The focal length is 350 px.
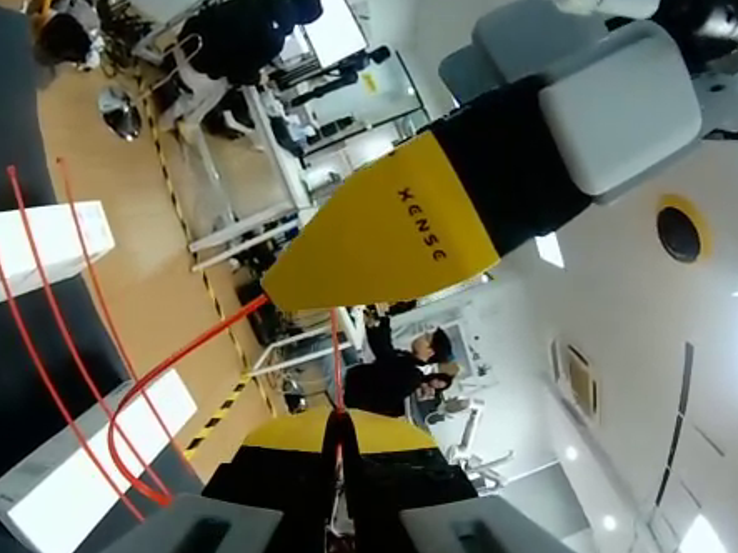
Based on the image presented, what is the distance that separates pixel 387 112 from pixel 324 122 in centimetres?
107.2

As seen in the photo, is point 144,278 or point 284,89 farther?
point 284,89

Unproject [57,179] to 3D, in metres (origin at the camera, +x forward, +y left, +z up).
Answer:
(0.984, 1.281, 0.390)

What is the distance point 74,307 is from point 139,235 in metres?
1.381

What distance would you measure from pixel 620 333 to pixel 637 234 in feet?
3.255

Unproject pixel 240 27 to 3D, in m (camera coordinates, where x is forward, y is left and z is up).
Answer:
(1.159, 0.533, 1.070)

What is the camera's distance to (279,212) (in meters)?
1.796

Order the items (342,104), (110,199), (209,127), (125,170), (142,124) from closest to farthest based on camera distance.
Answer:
(110,199) → (125,170) → (142,124) → (209,127) → (342,104)

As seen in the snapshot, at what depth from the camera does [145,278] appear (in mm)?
1441

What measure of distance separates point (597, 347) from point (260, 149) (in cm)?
423.1

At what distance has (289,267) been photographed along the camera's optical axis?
0.239ft

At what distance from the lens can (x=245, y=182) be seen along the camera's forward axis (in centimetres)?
316.6

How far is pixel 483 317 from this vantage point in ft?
15.571

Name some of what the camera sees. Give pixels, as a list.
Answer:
- red strap (200, 345)

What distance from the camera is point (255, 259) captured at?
2673mm

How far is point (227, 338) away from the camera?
197.2 cm

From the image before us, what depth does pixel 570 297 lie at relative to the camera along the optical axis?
3240 millimetres

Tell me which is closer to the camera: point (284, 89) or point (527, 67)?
point (527, 67)
